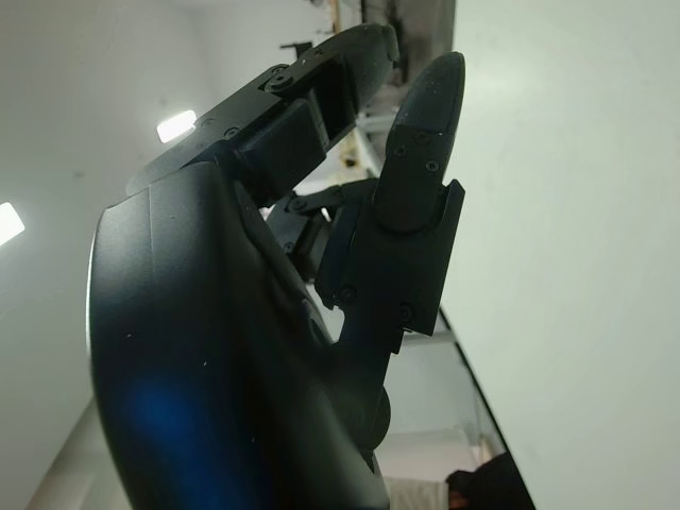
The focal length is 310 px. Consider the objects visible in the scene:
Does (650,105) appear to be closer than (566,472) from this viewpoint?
Yes

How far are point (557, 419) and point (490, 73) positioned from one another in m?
0.440

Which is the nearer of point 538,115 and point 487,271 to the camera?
point 538,115

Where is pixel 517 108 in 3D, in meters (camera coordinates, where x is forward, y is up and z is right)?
(0.373, 0.163, 0.221)

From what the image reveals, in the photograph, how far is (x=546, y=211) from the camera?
0.344 metres

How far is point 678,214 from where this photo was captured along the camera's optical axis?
0.202 metres

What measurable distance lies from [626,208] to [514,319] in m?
0.237

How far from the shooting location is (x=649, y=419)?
237 millimetres

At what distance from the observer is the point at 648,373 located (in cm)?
23.7

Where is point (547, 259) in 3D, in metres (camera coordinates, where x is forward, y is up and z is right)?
(0.352, -0.015, 0.242)

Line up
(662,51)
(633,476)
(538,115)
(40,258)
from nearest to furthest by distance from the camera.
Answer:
(662,51), (633,476), (538,115), (40,258)

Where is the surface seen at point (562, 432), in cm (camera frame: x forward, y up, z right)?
(35.5, -21.3, 26.4)

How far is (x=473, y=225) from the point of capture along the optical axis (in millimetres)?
540

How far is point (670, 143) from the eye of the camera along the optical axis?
0.659 ft

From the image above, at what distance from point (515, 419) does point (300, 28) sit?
13.271ft

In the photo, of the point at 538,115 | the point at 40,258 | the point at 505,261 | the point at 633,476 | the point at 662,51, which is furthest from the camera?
the point at 40,258

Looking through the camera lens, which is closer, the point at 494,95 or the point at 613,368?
the point at 613,368

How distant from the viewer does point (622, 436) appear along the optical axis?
0.268m

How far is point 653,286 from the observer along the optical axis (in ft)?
0.741

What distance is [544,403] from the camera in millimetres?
385

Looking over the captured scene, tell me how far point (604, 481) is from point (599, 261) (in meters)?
0.216

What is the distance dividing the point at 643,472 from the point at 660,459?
0.027 meters

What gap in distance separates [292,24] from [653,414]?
4161 mm
